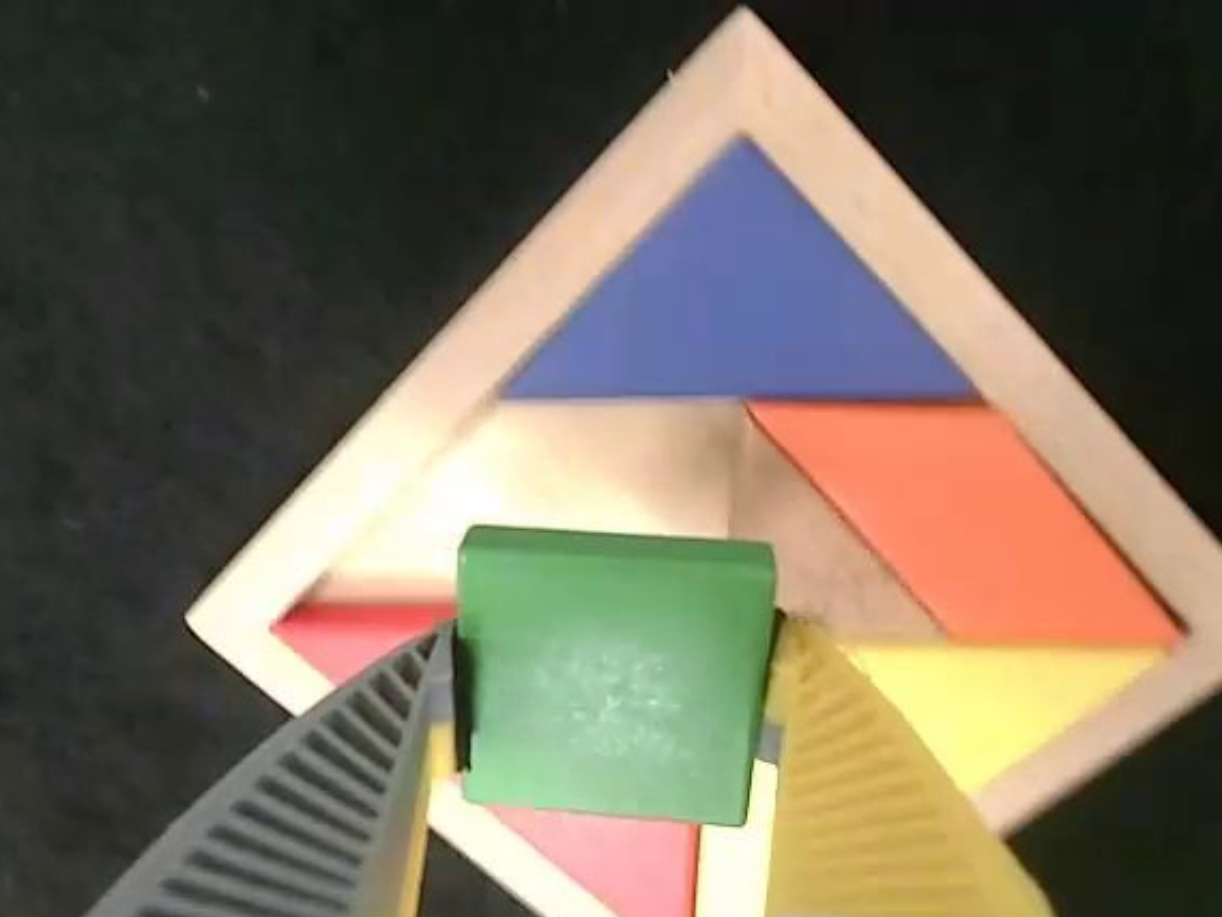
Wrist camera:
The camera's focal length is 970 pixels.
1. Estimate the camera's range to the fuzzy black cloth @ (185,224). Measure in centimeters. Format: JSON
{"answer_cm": 13.7}
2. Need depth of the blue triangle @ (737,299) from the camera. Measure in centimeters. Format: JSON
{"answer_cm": 13.4}
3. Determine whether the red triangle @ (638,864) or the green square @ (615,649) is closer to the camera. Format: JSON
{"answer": "green square"}
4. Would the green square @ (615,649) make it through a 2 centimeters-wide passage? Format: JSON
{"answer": false}
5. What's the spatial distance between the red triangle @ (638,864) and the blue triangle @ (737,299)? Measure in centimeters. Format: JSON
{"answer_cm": 9.6}
